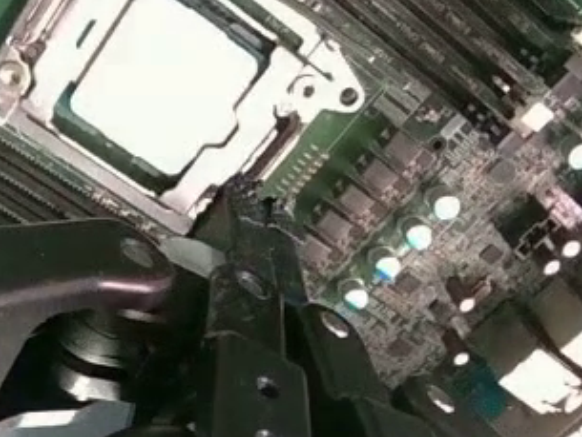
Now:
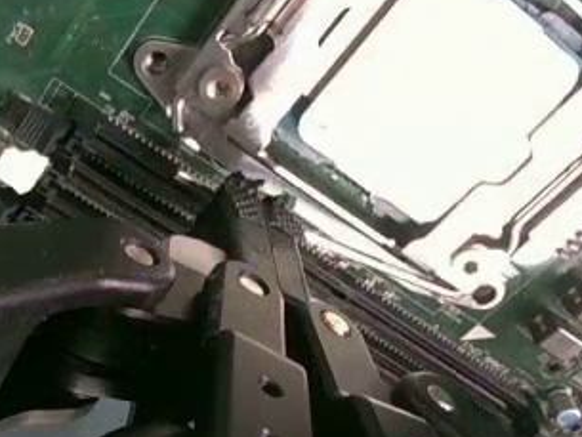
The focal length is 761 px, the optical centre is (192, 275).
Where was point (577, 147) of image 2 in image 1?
[270, 119]
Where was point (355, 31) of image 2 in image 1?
[101, 36]
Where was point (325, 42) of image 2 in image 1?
[81, 44]
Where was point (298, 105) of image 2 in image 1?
[68, 89]
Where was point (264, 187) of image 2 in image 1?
[56, 152]
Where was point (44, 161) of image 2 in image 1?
out of view
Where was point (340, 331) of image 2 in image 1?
on the gripper
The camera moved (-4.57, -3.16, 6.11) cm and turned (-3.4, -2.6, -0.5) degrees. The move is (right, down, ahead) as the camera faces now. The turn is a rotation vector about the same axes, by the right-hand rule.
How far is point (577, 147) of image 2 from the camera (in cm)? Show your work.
Same point in image 1: (270, 119)
Lens distortion: small
Corrected for the turn = (270, 119) rotated by (3.4, 2.6, 0.5) degrees = (308, 71)
Shift in x = 308 - 577 = -269 px
Pixels from centre = 308 - 192 = 116 px
Depth = (focal length × move right - pixels from centre × move ahead) / shift = (761 × (-4.57) - 116 × 6.11) / (-269) = (-3477.77 - 708.76) / (-269) = -4186.53 / (-269) = 15.6 cm
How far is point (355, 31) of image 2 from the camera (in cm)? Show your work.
Same point in image 1: (101, 36)
Lens distortion: small
Corrected for the turn = (101, 36) rotated by (3.4, 2.6, 0.5) degrees = (137, -14)
Shift in x = 137 - 355 = -218 px
Pixels from centre = 137 - 192 = -55 px
Depth = (focal length × move right - pixels from centre × move ahead) / shift = (761 × (-4.57) - (-55) × 6.11) / (-218) = (-3477.77 - (-336.05)) / (-218) = -3141.72 / (-218) = 14.4 cm
